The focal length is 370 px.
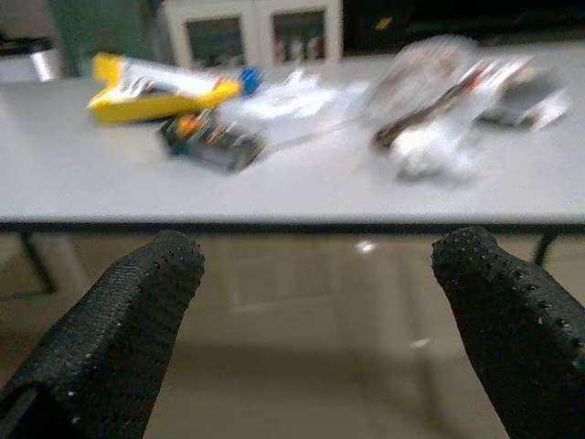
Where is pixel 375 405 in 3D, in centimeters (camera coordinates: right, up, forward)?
(18.7, -43.1, 85.2)

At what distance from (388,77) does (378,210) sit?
20.8 cm

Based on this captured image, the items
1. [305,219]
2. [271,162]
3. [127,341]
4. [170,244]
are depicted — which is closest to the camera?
[127,341]

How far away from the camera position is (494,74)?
38.1cm

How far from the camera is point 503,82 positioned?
382 millimetres

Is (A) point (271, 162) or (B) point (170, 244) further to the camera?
(A) point (271, 162)

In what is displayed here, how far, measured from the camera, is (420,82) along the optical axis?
1.283ft

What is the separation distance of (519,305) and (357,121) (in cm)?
37.9

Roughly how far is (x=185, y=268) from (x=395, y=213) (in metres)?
0.197

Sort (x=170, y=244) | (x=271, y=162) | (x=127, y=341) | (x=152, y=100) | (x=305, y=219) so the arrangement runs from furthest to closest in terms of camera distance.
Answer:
(x=152, y=100) → (x=271, y=162) → (x=305, y=219) → (x=170, y=244) → (x=127, y=341)

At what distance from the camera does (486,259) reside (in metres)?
0.082

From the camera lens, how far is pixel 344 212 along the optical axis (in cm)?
26.9

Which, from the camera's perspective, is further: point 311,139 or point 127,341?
point 311,139

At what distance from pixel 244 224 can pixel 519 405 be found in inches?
8.80

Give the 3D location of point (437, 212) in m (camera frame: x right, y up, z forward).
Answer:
(0.101, 0.003, 0.261)

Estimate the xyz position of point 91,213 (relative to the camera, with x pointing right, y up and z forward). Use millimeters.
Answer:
(-159, 3, 293)

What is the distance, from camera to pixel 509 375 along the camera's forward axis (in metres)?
0.071

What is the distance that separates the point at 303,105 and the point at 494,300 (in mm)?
370

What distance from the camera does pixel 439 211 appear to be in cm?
26.2

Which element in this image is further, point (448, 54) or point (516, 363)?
point (448, 54)

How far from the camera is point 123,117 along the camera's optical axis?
50.2 cm

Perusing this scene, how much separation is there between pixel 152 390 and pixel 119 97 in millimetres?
533

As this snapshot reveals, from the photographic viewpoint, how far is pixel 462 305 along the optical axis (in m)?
0.088
